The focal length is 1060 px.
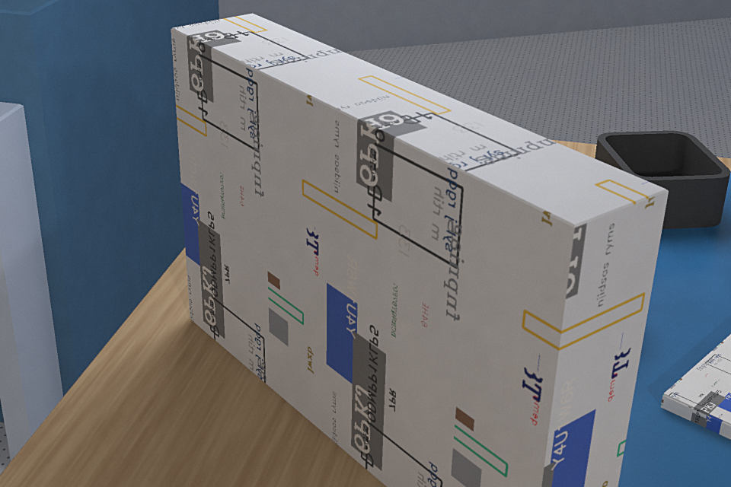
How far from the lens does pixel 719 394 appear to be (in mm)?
632

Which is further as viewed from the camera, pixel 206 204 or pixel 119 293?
pixel 119 293

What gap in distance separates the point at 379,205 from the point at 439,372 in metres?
0.084

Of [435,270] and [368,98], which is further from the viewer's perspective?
[368,98]

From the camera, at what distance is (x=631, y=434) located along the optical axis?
2.006 ft

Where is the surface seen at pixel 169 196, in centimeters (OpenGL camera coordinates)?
(-43.0, 10.3, -233.0)

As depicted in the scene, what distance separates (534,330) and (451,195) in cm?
6.8

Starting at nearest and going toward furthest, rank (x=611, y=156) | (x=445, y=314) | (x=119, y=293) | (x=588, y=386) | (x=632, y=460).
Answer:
(x=588, y=386) → (x=445, y=314) → (x=632, y=460) → (x=611, y=156) → (x=119, y=293)

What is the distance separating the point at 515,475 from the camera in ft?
1.559

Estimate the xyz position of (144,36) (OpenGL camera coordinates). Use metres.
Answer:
(-0.437, 0.409, -2.095)

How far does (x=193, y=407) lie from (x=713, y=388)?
310 millimetres

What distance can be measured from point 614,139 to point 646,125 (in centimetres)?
279.3

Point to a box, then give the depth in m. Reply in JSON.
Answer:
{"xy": [410, 263], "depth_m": 0.494}

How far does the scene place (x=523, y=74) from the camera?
4.031 metres

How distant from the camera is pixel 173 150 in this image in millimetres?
2318

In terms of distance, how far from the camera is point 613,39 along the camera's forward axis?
445.7 centimetres

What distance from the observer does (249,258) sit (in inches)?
24.43

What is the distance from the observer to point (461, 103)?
517 millimetres
